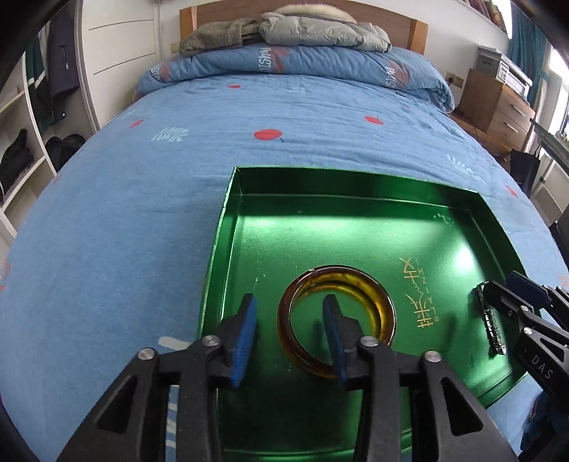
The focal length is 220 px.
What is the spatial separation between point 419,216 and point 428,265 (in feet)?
0.206

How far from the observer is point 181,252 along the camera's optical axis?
167 millimetres

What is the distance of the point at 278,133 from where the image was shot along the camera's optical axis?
1.004ft

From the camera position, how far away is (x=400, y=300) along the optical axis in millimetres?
147

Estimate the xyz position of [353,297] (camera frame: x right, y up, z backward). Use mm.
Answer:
(45, -39, -146)

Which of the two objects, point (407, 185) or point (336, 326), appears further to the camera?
point (407, 185)

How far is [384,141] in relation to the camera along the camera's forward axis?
32.3 centimetres

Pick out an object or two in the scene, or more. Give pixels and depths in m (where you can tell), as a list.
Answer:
- amber bangle (385, 313)
- shiny green tray (355, 185): 0.203 m
- silver watch (492, 325)
- bed (142, 213): 0.195 m

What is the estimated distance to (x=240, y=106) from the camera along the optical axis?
0.401 meters

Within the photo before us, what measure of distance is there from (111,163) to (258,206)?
31.1 centimetres

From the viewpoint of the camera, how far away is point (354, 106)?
0.450 m

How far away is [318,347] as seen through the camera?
0.411ft

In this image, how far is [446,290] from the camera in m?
0.152

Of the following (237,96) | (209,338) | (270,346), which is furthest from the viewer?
(237,96)

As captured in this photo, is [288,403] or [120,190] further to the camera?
[120,190]

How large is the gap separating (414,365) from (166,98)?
830 mm

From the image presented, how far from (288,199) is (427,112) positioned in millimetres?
750

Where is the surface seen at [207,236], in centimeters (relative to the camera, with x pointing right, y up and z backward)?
(-7.0, 0.5, -17.8)
